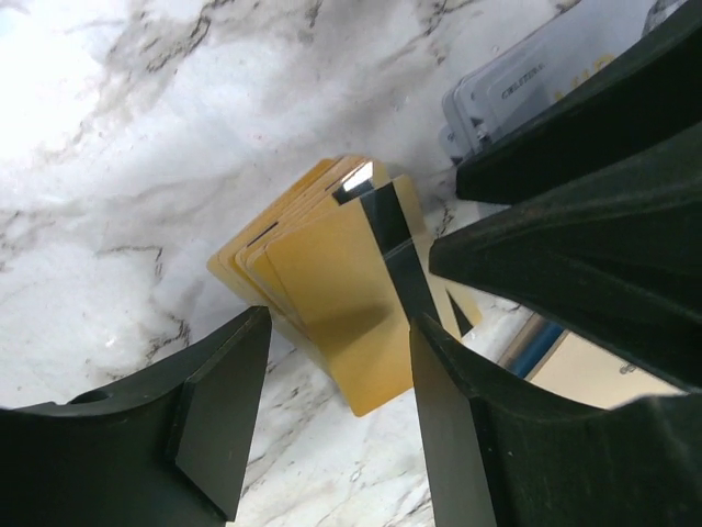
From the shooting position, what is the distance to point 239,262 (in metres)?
0.139

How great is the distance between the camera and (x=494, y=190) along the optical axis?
0.149 metres

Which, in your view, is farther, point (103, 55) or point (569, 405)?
point (103, 55)

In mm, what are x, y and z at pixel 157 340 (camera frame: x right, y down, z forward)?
(-66, 24, 143)

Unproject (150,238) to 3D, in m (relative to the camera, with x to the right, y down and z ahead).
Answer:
(-0.062, -0.009, 0.131)

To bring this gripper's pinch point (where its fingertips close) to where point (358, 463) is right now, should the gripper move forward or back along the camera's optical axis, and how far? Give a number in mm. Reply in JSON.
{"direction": "forward", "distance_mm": 47}

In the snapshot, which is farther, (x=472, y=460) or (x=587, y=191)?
(x=587, y=191)

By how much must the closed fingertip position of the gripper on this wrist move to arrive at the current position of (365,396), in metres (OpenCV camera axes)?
(0.011, 0.032, 0.023)

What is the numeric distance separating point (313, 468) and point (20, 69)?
0.564 ft

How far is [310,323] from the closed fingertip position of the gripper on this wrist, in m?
0.009

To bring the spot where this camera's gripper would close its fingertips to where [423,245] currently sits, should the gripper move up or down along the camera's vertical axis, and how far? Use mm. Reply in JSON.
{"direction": "up", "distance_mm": 27}

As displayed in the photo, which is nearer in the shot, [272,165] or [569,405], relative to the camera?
[569,405]

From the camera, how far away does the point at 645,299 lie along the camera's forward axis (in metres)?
0.105

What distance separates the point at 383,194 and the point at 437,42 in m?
0.052

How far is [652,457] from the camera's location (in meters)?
0.033

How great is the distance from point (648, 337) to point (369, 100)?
105 millimetres

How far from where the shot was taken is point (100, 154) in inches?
4.65

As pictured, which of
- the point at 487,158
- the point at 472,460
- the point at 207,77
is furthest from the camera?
the point at 487,158

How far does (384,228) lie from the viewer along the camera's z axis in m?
0.148

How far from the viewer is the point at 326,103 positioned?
0.134 m

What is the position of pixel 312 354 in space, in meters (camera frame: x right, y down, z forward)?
(-0.016, 0.032, 0.161)

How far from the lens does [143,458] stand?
0.064 metres

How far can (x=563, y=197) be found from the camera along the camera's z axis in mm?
98

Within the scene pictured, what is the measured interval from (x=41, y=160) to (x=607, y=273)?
149 millimetres

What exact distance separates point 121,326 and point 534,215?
0.416ft

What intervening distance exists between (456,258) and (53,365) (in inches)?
5.10

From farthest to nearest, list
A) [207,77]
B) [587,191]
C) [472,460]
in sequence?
[207,77]
[587,191]
[472,460]
